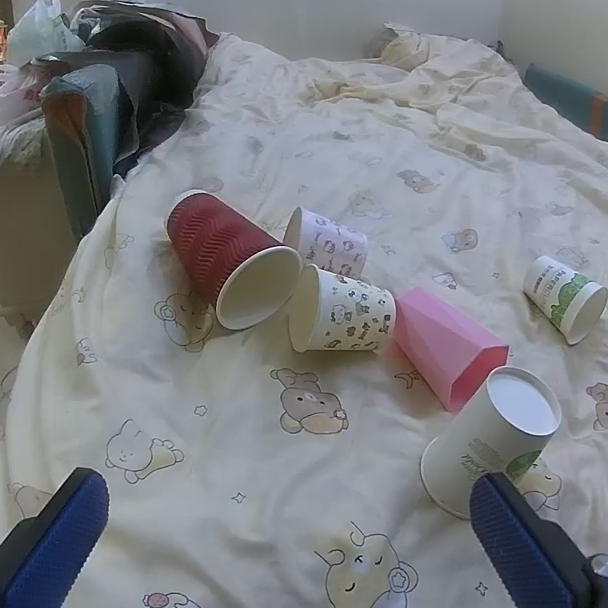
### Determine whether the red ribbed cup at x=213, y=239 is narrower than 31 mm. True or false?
false

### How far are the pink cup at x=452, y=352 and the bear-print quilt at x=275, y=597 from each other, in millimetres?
206 mm

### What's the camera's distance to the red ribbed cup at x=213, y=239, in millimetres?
346 mm

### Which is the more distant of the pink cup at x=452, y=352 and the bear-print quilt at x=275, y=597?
the pink cup

